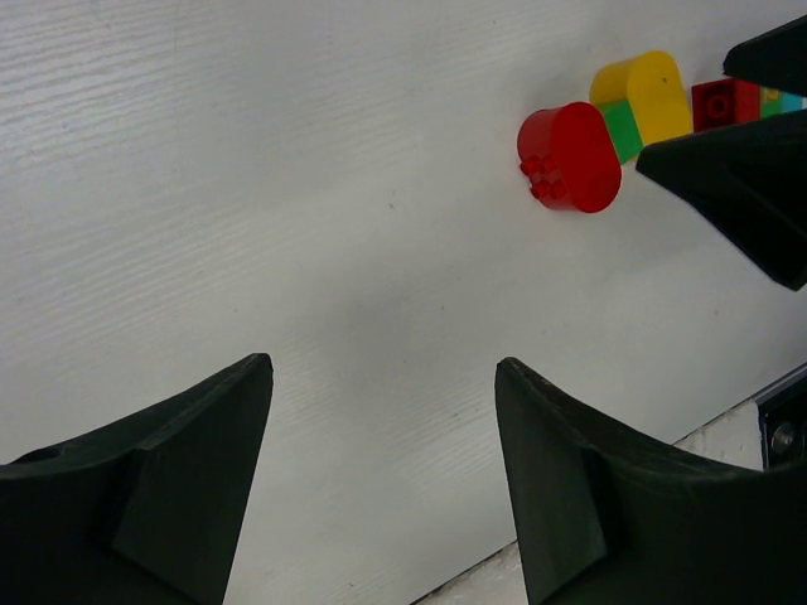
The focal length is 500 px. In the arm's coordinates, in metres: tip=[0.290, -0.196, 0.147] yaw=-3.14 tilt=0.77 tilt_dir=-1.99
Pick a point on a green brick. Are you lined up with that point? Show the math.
Green brick: at (618, 114)
Going straight down, the gripper lands at: (301, 299)
Offset right in the picture ≈ 0.173 m
Offset up in the picture ≈ 0.102 m
Picture right, in the arm's axes = (cos(yaw), sin(yaw)) = (cos(-3.14), sin(-3.14)) = (-1.000, -0.002)
Picture up, in the arm's axes = (-sin(yaw), cos(yaw)) = (0.002, -1.000)
Move = offset right × picture right + offset up × picture up = 0.173 × (-1.000, -0.002) + 0.102 × (0.002, -1.000) = (-0.173, -0.102) m
New position = tip + move = (0.290, -0.196) + (-0.173, -0.102) = (0.117, -0.298) m
Length of the move = √((-0.173)² + (-0.102)²) = 0.201 m
Lined up (within 0.02 m)? 0.201 ≥ 0.02, so no
